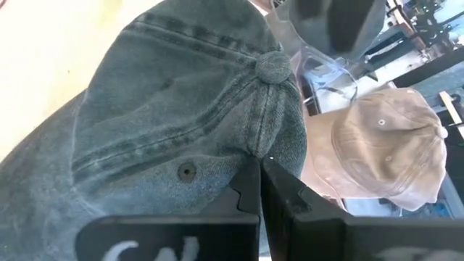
Give me the width of the top button at (272, 62), please. (Unit: mm)
16mm

Tell me the distance from the viewpoint to the cap at (185, 109).
a) 108mm
b) 894mm
c) 218mm
d) 442mm
a

how far is the cap at (185, 109) from the tan hat at (375, 156) in real life
a) 153mm
b) 74mm
c) 314mm
d) 645mm
c

The top button at (272, 62) vs the tan hat, which is nearer the lens?
a) the tan hat
b) the top button
b

